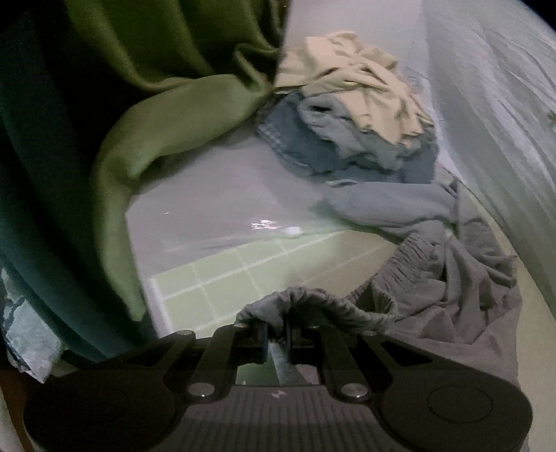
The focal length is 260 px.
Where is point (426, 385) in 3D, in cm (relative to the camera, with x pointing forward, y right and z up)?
(5.3, 4.0, -3.7)

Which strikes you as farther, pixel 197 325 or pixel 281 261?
pixel 281 261

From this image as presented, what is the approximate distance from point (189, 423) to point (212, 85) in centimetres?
37.7

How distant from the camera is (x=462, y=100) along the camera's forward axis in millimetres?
409

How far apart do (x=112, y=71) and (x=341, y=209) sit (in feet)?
1.068

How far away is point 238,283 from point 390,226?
0.205 meters

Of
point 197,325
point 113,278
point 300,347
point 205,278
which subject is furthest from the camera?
point 113,278

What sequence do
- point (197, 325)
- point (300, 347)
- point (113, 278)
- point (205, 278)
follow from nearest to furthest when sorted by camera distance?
point (300, 347)
point (197, 325)
point (205, 278)
point (113, 278)

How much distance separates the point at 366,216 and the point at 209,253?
0.634ft

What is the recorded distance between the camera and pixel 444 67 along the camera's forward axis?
0.410m

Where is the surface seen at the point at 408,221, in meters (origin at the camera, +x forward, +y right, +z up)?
(0.307, 0.173, 0.037)

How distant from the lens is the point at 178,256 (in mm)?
240

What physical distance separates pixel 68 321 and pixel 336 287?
1.117ft

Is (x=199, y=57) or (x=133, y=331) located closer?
(x=199, y=57)

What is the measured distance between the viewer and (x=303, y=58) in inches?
13.56

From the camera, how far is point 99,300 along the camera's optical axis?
0.282m

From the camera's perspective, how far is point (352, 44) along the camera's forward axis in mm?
386

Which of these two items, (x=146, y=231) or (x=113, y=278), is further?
(x=113, y=278)

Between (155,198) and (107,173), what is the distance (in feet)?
0.218

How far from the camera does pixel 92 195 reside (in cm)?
23.1

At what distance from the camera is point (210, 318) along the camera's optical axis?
0.694 ft

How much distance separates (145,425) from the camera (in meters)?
0.041

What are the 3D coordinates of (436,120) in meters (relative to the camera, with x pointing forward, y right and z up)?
(0.523, 0.424, 0.343)
